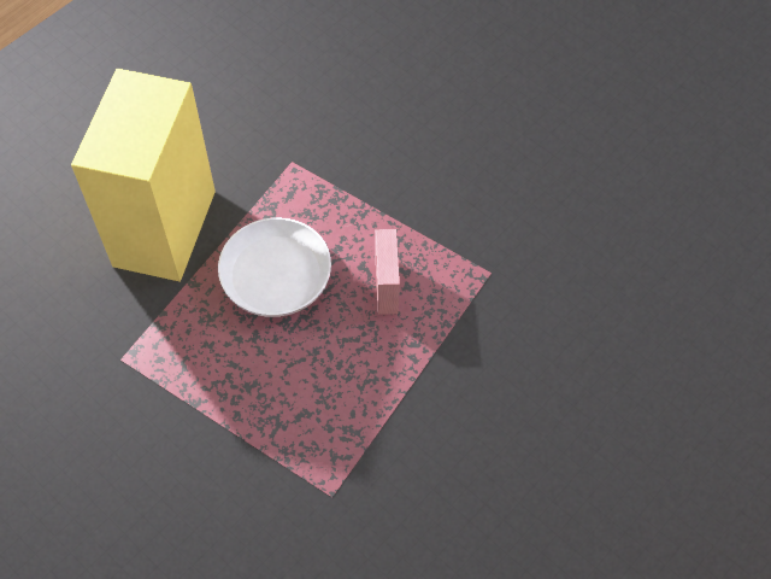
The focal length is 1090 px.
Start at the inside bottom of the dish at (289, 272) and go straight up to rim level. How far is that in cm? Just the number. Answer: 2
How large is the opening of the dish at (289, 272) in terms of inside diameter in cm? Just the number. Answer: 12
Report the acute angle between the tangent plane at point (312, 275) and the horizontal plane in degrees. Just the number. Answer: 1
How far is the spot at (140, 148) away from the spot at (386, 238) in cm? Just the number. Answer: 27
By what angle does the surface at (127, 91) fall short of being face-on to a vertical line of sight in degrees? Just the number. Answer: 0
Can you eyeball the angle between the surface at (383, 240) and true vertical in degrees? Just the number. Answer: 90
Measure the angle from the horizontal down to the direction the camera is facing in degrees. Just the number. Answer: 60
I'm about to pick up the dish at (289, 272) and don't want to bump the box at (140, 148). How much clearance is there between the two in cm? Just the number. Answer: 4
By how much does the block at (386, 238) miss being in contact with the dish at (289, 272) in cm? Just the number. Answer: 5
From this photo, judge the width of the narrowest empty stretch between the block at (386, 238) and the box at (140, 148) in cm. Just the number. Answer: 20
